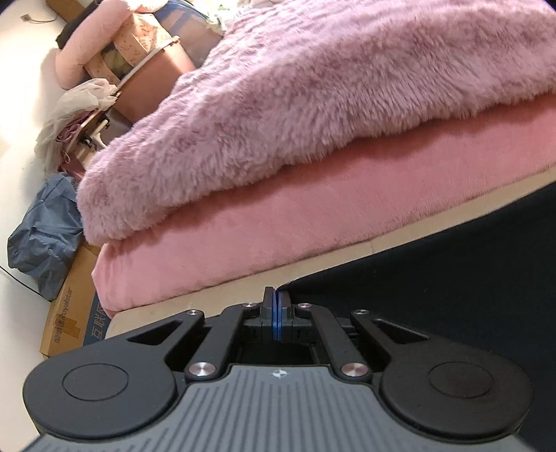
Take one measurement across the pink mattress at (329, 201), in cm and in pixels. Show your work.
Physical span ≈ 8.1 cm
Edges: (315, 162), (346, 246)
Apparent span = √((346 - 315)² + (246 - 162)²) = 90 px
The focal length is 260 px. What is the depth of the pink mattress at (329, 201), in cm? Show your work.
Depth = focal length × physical span / apparent span = 260 × 8.1 / 90 = 23.4 cm
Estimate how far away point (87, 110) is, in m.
0.865
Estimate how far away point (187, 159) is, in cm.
23.7
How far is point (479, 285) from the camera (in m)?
0.125
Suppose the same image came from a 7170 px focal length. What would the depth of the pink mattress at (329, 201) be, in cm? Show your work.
Depth = focal length × physical span / apparent span = 7170 × 8.1 / 90 = 645.3 cm
